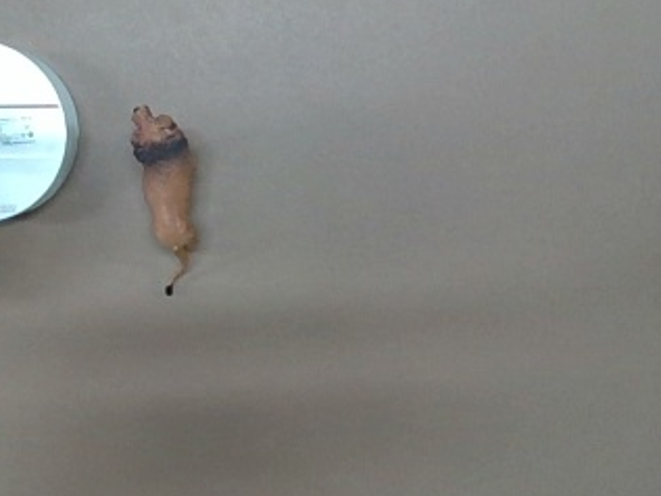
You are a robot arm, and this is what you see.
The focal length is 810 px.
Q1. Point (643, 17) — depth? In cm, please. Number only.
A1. 55.8

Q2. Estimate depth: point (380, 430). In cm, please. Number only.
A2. 58.3

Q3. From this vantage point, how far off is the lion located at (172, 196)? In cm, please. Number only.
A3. 49.7

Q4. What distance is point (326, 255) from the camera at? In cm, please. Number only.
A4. 56.2

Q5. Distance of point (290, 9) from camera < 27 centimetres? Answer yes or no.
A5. no

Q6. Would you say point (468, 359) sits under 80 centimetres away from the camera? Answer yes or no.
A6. yes

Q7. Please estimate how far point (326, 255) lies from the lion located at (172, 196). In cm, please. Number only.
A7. 12.1

